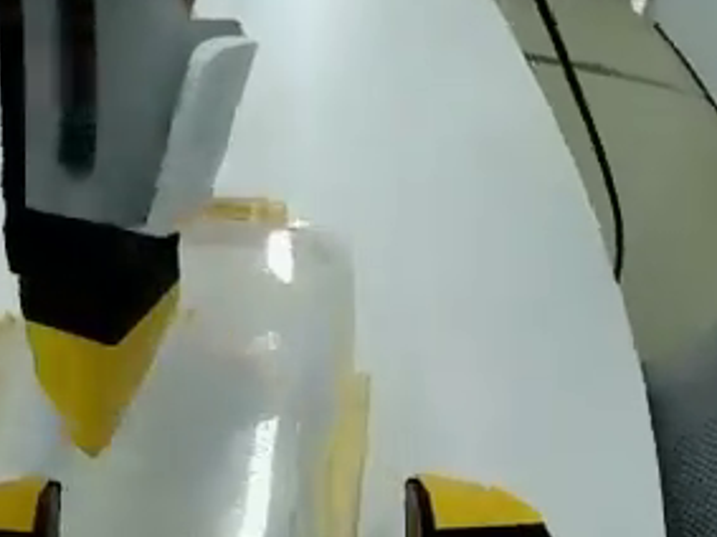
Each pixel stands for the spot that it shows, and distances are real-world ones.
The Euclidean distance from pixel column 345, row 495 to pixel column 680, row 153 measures 1917 millimetres.
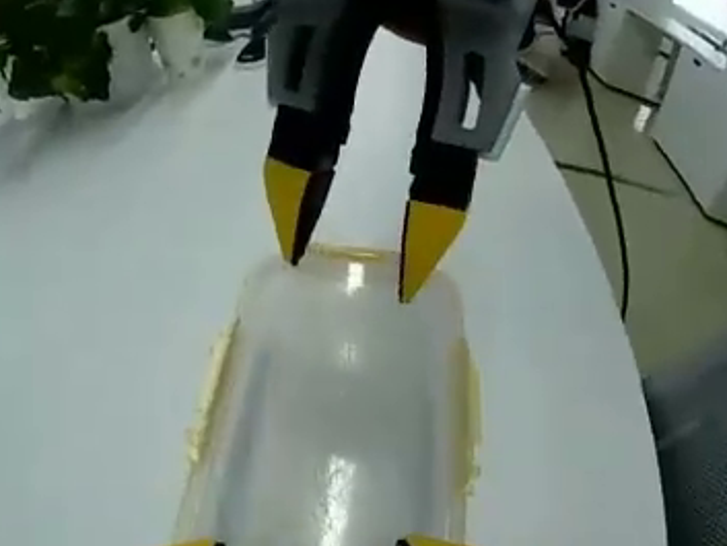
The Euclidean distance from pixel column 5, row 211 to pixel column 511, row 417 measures 529 millimetres.
